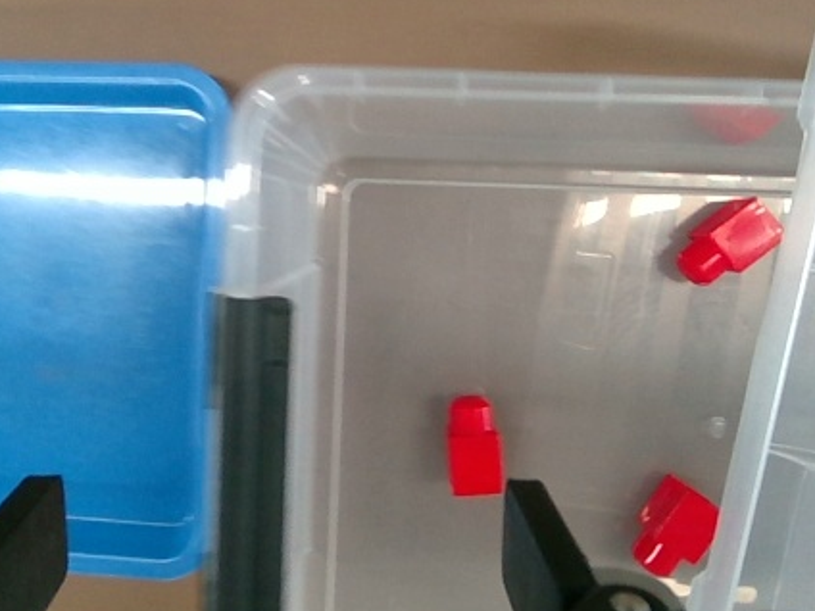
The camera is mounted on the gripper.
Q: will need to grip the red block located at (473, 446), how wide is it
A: 3.4cm
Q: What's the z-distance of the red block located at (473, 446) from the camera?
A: 45.5cm
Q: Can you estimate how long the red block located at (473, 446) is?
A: 6.0cm
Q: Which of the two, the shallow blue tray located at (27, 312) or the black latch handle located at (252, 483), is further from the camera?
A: the shallow blue tray
